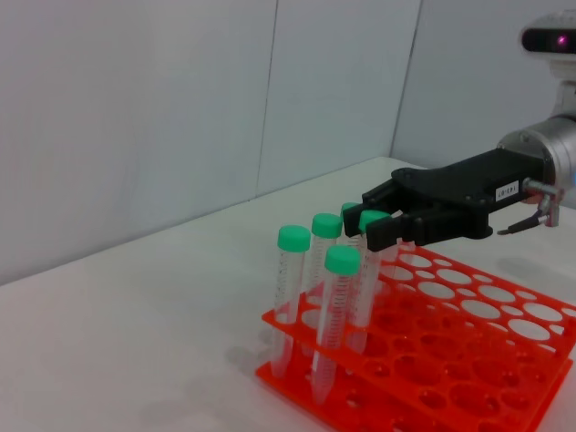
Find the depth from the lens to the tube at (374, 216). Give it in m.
Approx. 0.358 meters.
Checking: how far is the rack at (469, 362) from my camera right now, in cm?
Approx. 36.1 centimeters.
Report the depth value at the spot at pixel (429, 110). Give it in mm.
Approx. 955 millimeters.
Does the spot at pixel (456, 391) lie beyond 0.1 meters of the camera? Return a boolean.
True
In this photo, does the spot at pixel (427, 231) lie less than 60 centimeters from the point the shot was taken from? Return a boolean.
True
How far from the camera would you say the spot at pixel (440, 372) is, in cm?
Approx. 34.4 centimeters.
